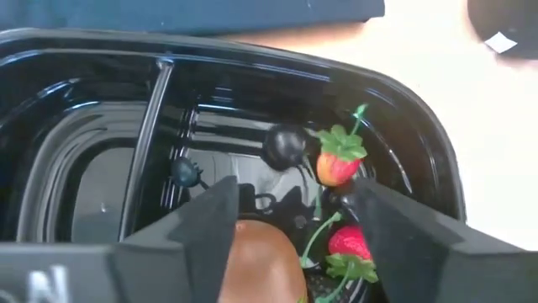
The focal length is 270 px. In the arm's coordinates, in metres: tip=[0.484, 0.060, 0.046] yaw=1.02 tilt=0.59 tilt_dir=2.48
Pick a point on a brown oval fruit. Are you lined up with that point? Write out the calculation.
Brown oval fruit: pixel (261, 265)
Spot straight below the gripper: (281, 203)
Error right in the picture ≈ -0.013 m
Error up in the picture ≈ -0.025 m
Picture right, in the arm's axes = (cos(yaw), sin(yaw)) = (cos(1.02), sin(1.02)) = (0.523, 0.852)
Picture up, in the arm's axes = (-sin(yaw), cos(yaw)) = (-0.852, 0.523)
Move = error right * picture right + error up * picture up = -0.013 * (0.523, 0.852) + (-0.025) * (-0.852, 0.523) = (0.015, -0.024) m
Target = tip + move = (0.484, 0.060) + (0.015, -0.024) = (0.499, 0.036) m
Length of the move = sqrt(0.015^2 + (-0.024)^2) = 0.028 m
Lined up (within 0.02 m)? 0.028 >= 0.02, so no
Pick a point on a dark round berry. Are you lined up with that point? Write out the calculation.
Dark round berry: pixel (285, 146)
Spot straight below the gripper: (281, 203)
Error right in the picture ≈ 0.001 m
Error up in the picture ≈ 0.027 m
Picture right, in the arm's axes = (cos(yaw), sin(yaw)) = (cos(1.02), sin(1.02)) = (0.523, 0.852)
Picture up, in the arm's axes = (-sin(yaw), cos(yaw)) = (-0.852, 0.523)
Move = error right * picture right + error up * picture up = 0.001 * (0.523, 0.852) + 0.027 * (-0.852, 0.523) = (-0.022, 0.015) m
Target = tip + move = (0.484, 0.060) + (-0.022, 0.015) = (0.462, 0.075) m
Length of the move = sqrt((-0.022)^2 + 0.015^2) = 0.027 m
Lined up (within 0.02 m)? 0.027 >= 0.02, so no
